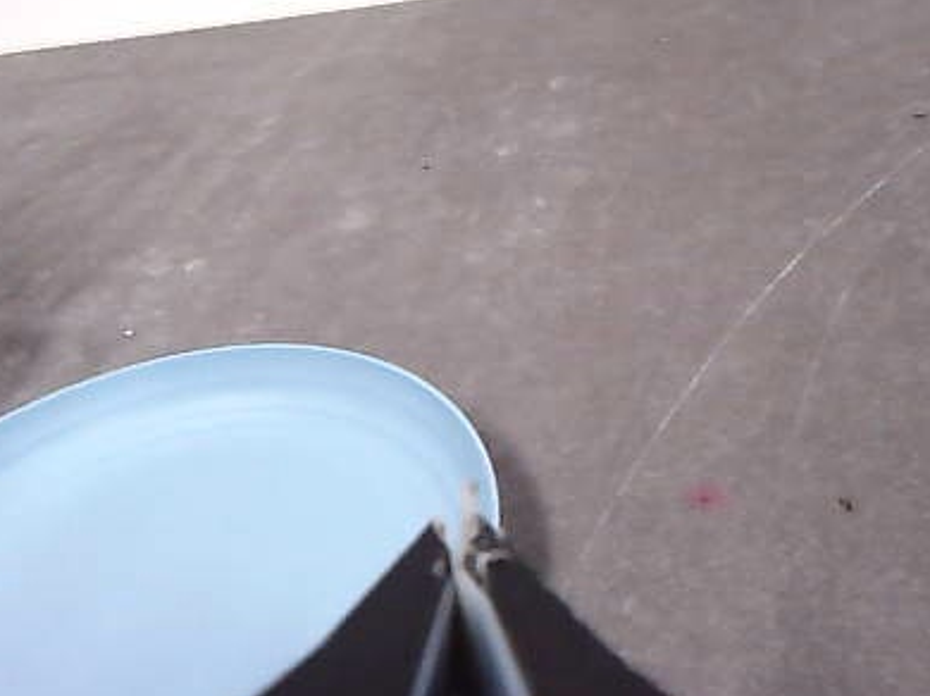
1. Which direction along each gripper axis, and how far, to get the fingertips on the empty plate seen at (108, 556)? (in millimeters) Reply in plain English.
Relative to the gripper's fingertips, the empty plate seen at (108, 556) is positioned 104 mm to the left, 103 mm down and 159 mm forward.
